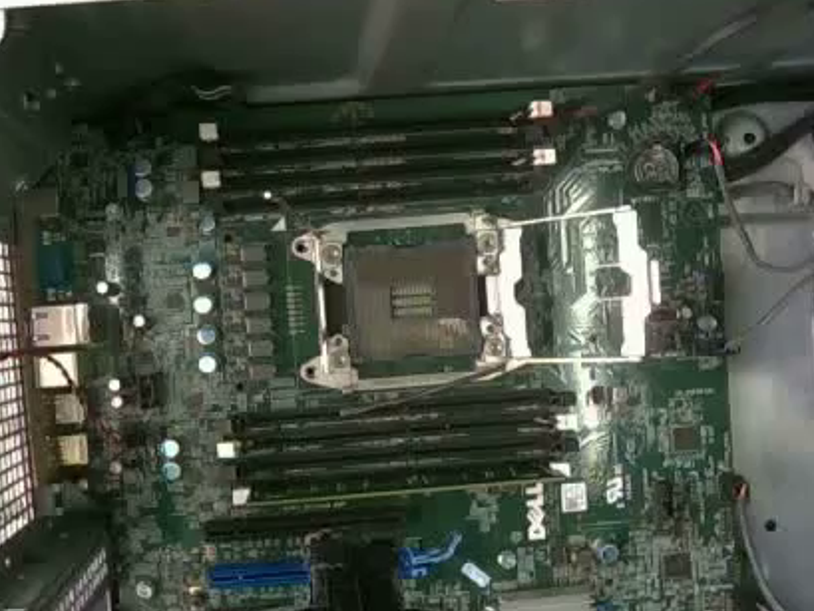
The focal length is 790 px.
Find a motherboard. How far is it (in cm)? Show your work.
Location: (414, 323)
Edges: (39, 410), (725, 380)
Apparent size = √((725 - 39)² + (410 - 380)²) = 687 px
Physical size ≈ 30.4 cm
Distance = focal length · physical size / apparent size = 790 · 30.4 / 687 = 35.0 cm
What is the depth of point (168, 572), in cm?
35.3
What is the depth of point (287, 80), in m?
0.33
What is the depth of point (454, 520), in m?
0.35
